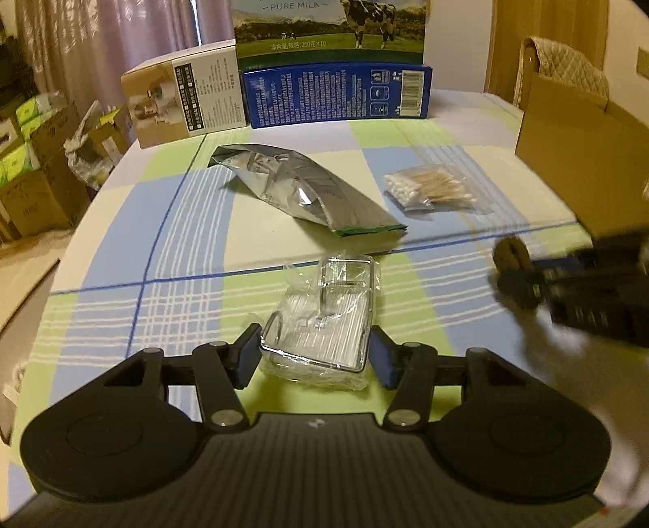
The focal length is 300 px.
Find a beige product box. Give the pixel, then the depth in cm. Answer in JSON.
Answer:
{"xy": [187, 101], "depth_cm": 37.2}

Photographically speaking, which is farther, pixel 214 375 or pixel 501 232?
pixel 501 232

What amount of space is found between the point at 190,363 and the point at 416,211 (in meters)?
0.236

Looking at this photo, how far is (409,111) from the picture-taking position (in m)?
0.420

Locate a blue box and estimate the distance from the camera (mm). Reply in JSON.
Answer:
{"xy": [337, 95], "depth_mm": 394}

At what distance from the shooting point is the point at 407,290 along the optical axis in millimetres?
212

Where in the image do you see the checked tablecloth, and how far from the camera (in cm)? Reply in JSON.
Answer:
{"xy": [162, 243], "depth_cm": 25.6}

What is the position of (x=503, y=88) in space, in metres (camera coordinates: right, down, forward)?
(0.462, -0.426, 0.564)

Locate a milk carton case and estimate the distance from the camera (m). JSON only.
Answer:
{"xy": [337, 41], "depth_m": 0.338}

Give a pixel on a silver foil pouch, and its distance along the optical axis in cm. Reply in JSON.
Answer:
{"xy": [308, 191], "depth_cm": 20.6}

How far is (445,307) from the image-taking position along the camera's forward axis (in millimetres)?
199

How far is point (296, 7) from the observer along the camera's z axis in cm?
29.6

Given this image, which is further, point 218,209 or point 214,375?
point 218,209

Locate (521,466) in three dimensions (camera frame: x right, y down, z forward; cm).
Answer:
(3.9, 4.0, 3.8)

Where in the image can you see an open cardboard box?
[584, 162]

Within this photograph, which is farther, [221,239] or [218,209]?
[218,209]

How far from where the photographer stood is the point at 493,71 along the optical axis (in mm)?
537

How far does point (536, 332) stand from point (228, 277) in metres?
0.238

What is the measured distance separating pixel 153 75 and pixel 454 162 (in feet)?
1.406

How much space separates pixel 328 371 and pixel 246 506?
105 mm

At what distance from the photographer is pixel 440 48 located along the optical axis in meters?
0.715

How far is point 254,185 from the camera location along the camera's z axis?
27.8cm

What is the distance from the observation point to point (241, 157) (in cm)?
25.6
